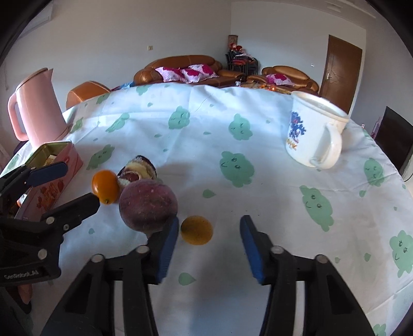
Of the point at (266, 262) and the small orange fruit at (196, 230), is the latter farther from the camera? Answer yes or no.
yes
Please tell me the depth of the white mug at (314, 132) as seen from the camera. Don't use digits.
seventeen centimetres
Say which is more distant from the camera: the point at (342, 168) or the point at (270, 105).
the point at (270, 105)
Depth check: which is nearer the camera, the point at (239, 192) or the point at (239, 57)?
the point at (239, 192)
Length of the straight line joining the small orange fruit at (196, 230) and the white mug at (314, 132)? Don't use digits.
nineteen centimetres
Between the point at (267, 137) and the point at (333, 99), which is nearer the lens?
the point at (267, 137)
